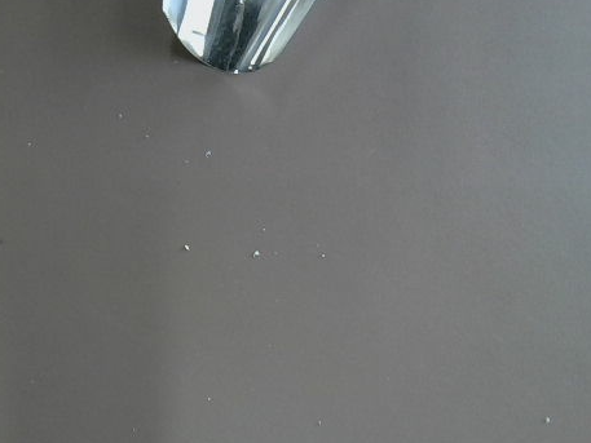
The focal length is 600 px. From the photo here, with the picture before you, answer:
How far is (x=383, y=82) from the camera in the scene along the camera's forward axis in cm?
34.7

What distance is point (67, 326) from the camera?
1.091ft

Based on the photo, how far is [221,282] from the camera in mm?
339

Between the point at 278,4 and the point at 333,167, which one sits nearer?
the point at 278,4

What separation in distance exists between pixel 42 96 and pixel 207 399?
0.648ft

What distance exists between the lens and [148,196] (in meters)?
0.337

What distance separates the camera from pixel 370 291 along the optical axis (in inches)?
13.56

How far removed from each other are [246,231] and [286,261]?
29mm

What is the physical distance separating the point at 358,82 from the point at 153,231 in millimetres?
145

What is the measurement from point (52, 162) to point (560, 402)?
32.2 cm

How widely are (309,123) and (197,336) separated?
0.452 ft

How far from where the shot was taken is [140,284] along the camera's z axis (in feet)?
1.102

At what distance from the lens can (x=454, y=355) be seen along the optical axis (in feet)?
1.137

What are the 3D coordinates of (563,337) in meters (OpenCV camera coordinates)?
(0.153, 0.067, 0.351)

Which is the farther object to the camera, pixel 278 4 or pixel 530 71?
pixel 530 71

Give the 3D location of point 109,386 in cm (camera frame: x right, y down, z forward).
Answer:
(-10.7, 9.5, 33.4)

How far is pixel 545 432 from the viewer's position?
349 mm

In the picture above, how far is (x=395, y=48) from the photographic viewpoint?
348mm

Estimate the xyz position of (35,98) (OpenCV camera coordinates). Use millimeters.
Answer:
(-147, -70, 334)

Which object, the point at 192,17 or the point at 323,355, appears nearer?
the point at 192,17

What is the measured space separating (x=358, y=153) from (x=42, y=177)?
0.593 feet
